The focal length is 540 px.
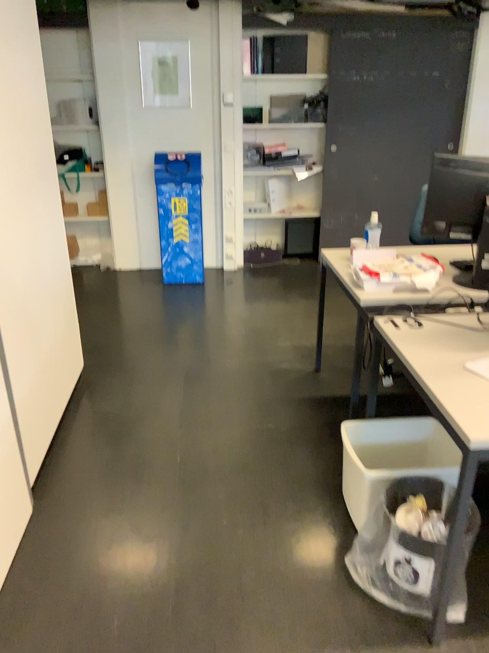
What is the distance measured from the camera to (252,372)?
323cm

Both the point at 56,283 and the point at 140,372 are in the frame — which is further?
the point at 140,372

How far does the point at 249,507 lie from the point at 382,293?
1033mm

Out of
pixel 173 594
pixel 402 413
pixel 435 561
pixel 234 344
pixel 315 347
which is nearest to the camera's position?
pixel 435 561

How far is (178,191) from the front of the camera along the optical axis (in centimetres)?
444

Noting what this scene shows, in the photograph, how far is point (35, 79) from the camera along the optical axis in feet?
7.90

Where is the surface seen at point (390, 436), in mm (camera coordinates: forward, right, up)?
(2166, 584, -466)

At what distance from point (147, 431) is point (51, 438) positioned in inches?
17.8

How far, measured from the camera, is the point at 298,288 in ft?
15.2

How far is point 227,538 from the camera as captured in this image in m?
2.01

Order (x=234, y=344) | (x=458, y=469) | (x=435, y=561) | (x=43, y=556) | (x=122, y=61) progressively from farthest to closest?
1. (x=122, y=61)
2. (x=234, y=344)
3. (x=43, y=556)
4. (x=435, y=561)
5. (x=458, y=469)

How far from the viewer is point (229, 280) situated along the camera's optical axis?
4855 mm

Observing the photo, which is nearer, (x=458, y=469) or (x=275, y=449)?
(x=458, y=469)

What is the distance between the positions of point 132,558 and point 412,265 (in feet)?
5.83

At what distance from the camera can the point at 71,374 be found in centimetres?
284

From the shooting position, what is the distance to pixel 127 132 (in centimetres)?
470

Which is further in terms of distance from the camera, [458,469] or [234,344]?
[234,344]

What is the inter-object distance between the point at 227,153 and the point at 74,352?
2.65m

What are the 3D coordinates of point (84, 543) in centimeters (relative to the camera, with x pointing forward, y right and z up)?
(199, -59, -82)

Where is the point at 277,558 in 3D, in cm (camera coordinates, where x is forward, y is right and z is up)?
(192, 12, -85)

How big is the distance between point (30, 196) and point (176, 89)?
275cm

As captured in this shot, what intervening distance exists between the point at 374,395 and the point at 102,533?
1481 millimetres

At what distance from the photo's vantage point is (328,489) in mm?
2244
